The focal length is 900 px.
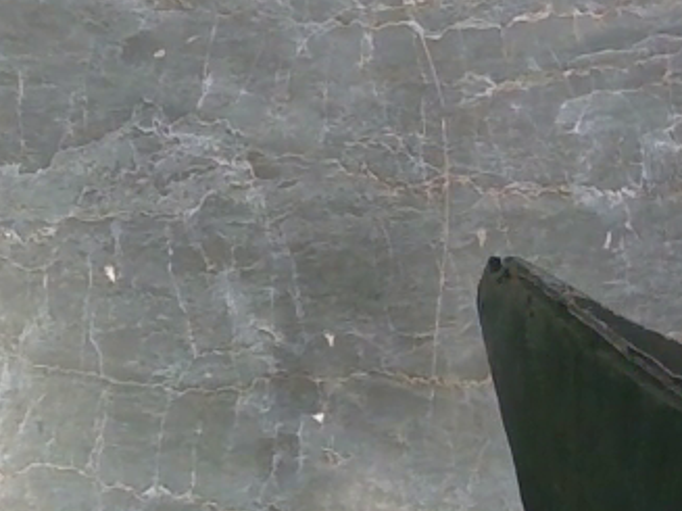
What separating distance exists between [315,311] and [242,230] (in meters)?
0.035

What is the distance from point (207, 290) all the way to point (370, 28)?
0.102 metres

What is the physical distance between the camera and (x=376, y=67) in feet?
0.977

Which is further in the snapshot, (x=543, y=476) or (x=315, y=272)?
(x=315, y=272)

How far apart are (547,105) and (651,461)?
0.218m

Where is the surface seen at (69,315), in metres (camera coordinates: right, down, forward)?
(-0.087, 0.019, 0.283)

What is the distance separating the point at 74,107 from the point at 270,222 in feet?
0.250

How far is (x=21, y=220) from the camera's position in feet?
0.935

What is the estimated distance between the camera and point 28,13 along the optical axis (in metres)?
0.293

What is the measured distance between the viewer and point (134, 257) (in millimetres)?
286

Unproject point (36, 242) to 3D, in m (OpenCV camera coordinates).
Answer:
(-0.099, -0.004, 0.285)

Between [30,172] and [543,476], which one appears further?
[30,172]

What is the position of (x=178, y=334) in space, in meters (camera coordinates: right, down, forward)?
(-0.052, 0.025, 0.284)

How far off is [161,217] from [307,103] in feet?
0.200

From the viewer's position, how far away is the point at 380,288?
29.0 centimetres

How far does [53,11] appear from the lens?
0.962ft

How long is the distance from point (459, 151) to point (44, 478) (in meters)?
0.167

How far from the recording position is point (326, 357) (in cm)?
28.7

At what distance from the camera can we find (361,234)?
0.956 ft

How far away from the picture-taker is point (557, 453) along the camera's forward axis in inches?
4.79
